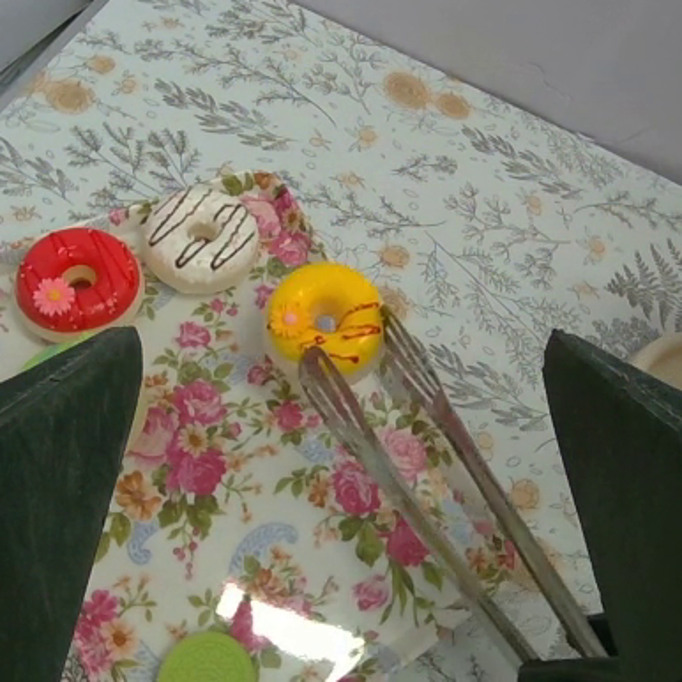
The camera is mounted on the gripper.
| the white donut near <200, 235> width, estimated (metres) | 0.07 |
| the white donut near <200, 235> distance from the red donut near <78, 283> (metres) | 0.07 |
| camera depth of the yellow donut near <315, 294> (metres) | 0.38 |
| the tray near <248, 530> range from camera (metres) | 0.36 |
